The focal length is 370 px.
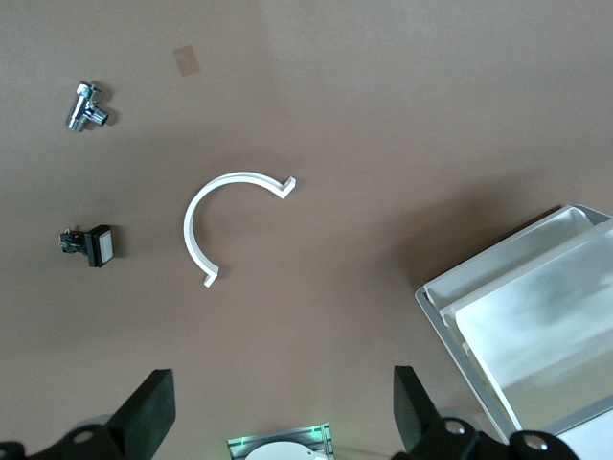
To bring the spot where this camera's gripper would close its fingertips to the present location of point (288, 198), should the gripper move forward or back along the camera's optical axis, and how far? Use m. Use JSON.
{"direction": "forward", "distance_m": 0.349}

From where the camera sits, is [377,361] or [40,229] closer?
[40,229]

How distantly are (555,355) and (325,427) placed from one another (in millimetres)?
441

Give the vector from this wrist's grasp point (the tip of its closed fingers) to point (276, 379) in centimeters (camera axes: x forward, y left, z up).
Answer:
(47.5, 4.7, -18.9)

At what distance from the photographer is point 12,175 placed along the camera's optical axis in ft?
1.530

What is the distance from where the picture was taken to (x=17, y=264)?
51.2 centimetres

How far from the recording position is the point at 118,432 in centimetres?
11.2

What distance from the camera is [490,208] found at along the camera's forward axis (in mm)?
549

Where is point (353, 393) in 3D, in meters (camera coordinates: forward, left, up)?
(0.669, -0.080, -0.288)

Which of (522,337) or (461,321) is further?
(461,321)

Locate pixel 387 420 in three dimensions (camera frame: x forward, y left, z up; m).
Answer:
(0.706, -0.149, -0.356)

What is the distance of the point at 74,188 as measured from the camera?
47.9cm

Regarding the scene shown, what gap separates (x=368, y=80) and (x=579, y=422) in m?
0.421

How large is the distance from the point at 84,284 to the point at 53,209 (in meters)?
0.116

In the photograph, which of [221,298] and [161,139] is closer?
[161,139]

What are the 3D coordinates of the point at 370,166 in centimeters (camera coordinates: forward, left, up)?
(50.7, -8.3, 9.3)

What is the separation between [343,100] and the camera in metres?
0.469

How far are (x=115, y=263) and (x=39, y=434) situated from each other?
1.223 feet

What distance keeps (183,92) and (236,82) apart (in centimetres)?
6.5

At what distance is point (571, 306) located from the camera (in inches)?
17.06

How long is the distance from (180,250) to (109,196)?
116 millimetres

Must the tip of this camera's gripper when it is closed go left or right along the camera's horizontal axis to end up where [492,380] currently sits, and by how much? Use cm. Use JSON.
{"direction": "right", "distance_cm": 21.6}

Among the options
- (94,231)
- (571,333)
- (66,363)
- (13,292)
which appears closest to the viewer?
(571,333)

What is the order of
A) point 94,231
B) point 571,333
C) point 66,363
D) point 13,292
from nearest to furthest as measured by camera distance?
point 571,333
point 94,231
point 13,292
point 66,363

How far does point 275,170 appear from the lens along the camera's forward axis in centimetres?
49.6

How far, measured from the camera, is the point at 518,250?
0.556 meters

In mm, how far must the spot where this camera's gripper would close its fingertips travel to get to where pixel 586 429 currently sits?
332
